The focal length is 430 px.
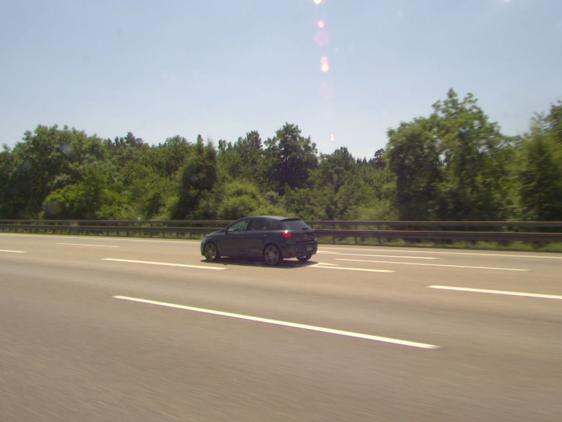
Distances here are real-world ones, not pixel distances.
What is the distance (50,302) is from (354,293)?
5.32 metres

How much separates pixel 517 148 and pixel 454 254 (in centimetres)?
1312

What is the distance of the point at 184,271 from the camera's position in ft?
39.5

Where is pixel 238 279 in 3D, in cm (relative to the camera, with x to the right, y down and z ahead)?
(-95, 153, 1027)

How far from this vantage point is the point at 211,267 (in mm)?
12794

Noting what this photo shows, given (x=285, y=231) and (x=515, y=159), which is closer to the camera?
(x=285, y=231)

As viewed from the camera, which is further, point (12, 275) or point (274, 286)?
point (12, 275)

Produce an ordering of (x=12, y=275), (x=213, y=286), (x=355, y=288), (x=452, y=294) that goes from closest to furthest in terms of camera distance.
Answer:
(x=452, y=294) → (x=355, y=288) → (x=213, y=286) → (x=12, y=275)

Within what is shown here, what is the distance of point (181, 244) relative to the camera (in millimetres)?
22836

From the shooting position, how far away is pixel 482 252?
16.0m

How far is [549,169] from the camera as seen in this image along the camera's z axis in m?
21.5

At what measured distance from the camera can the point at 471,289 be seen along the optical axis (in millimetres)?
8219

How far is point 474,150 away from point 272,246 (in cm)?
2067

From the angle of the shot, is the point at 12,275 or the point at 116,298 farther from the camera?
the point at 12,275

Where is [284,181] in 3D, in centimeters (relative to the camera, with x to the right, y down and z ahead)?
(73, -484, 7569)

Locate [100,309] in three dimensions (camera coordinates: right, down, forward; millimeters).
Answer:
(-2858, 1515, 7405)

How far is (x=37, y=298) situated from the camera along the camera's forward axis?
27.5 ft

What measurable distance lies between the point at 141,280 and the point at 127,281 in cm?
28

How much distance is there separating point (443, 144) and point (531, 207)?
588 centimetres

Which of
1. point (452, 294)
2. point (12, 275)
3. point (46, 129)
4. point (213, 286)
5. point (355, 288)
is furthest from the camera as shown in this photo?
point (46, 129)

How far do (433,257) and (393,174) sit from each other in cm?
1212

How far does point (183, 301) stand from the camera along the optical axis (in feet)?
25.7

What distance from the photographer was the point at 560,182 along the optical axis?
20082mm
